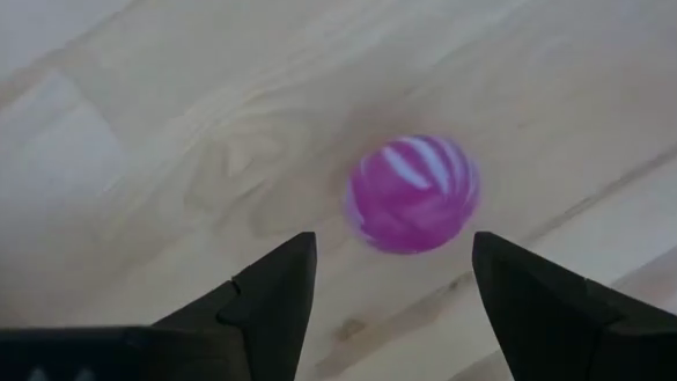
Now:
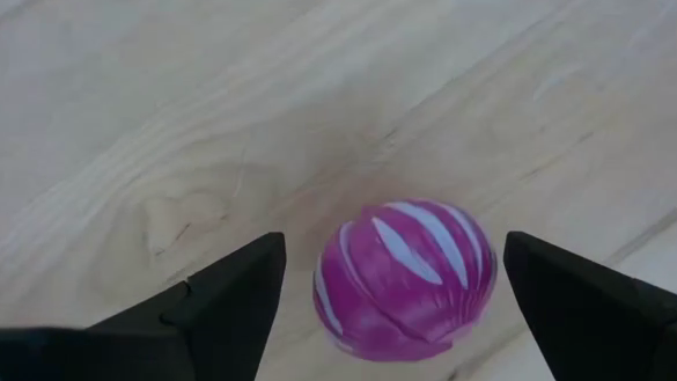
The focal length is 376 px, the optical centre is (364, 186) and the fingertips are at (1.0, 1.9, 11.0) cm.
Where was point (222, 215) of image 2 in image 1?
[280, 150]
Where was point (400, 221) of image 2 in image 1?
[404, 150]
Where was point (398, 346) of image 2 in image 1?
[405, 234]
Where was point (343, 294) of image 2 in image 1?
[365, 199]
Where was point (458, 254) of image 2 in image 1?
[444, 171]
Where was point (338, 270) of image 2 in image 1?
[361, 184]
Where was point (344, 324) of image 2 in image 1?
[365, 217]
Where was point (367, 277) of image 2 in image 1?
[381, 190]
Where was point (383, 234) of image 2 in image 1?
[391, 159]
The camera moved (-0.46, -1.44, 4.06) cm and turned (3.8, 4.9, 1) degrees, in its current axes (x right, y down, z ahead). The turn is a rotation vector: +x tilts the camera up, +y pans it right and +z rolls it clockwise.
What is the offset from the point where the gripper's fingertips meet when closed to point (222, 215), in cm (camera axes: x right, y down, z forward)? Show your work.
Match in image 1: (280, 150)
Lens distortion: small
With the camera's turn undone = (280, 150) rotated by (-3.8, -4.9, -1) degrees = (245, 176)
Shift in y = 176 - 215 = -39 px
Pixels from centre = 176 - 186 = -10 px
Depth = (focal length · move down - pixels from centre · move ahead) / shift = (376 · (-1.44) - (-10) · 4.06) / (-39) = (-541.44 - (-40.6)) / (-39) = -500.84 / (-39) = 12.8 cm
Right of the camera = (x - centre x) · depth / focal length = (222 - 364) · 12.8 / 376 = -4.8 cm
Down from the camera = (y - centre y) · depth / focal length = (215 - 186) · 12.8 / 376 = 1.0 cm
From the fingertips = (right, down, depth) - fingertips = (-4.8, 1.0, 12.8) - (1.0, 1.9, 11.0) = (-5.8, -0.9, 1.8) cm
Between the fingers? no
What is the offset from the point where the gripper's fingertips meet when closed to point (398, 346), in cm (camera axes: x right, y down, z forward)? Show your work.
Match in image 1: (405, 234)
Lens distortion: small
With the camera's turn undone = (405, 234) rotated by (-3.8, -4.9, -1) degrees = (374, 259)
Shift in y = 259 - 346 = -87 px
Pixels from centre = 259 - 186 = 73 px
Depth = (focal length · move down - pixels from centre · move ahead) / shift = (376 · (-1.44) - 73 · 4.06) / (-87) = (-541.44 - 296.38) / (-87) = -837.82 / (-87) = 9.6 cm
Right of the camera = (x - centre x) · depth / focal length = (398 - 364) · 9.6 / 376 = 0.9 cm
Down from the camera = (y - centre y) · depth / focal length = (346 - 186) · 9.6 / 376 = 4.1 cm
From the fingertips = (right, down, depth) - fingertips = (0.9, 4.1, 9.6) - (1.0, 1.9, 11.0) = (-0.1, 2.2, -1.4) cm
Between the fingers? maybe
